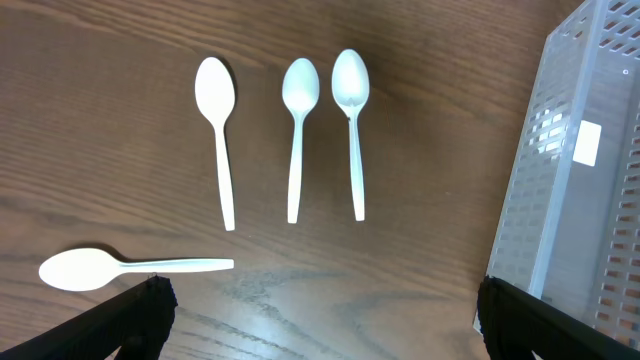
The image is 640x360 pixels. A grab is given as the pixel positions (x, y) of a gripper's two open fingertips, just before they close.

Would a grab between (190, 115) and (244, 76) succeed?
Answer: Yes

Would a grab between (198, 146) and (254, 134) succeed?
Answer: No

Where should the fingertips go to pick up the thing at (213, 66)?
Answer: [[186, 98], [245, 96]]

